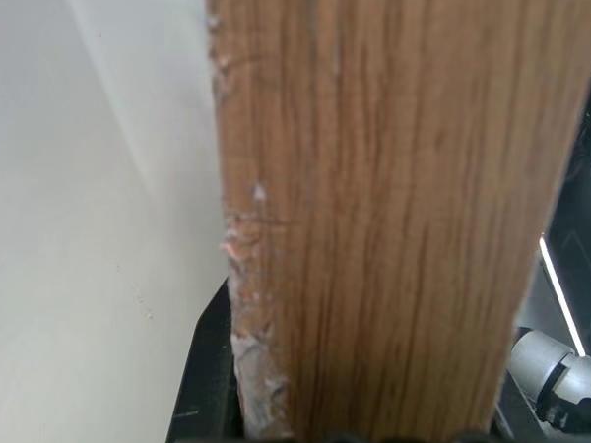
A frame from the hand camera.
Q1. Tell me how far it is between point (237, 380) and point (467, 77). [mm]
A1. 55 mm

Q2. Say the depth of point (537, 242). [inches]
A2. 2.2 in

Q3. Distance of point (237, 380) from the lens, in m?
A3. 0.062 m

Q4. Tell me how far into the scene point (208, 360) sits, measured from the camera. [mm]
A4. 67 mm

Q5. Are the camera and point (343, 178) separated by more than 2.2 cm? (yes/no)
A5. Yes

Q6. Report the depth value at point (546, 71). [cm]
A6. 4.6 cm

